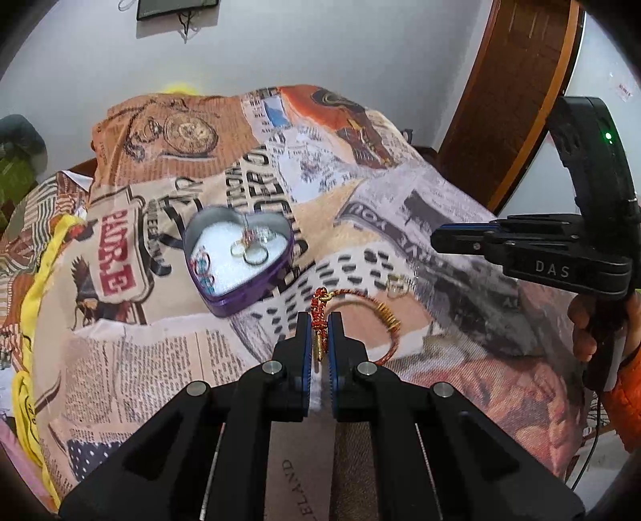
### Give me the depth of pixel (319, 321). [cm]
I'd estimate 13.7 centimetres.

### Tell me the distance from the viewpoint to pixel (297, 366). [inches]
3.2 inches.

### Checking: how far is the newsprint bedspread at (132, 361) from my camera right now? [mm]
That's 135 millimetres.

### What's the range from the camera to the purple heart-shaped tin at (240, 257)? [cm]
Looks like 20.3 centimetres.

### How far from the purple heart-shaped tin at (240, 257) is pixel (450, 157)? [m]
I get 2.188 metres.

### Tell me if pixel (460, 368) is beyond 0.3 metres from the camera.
No

